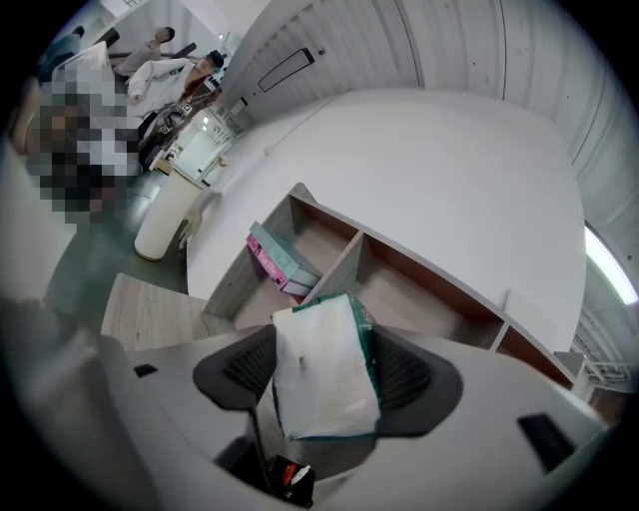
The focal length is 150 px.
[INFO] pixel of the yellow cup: not in this picture
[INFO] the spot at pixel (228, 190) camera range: 1245 millimetres
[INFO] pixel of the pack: (324, 374)
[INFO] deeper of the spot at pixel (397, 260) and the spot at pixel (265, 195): the spot at pixel (265, 195)
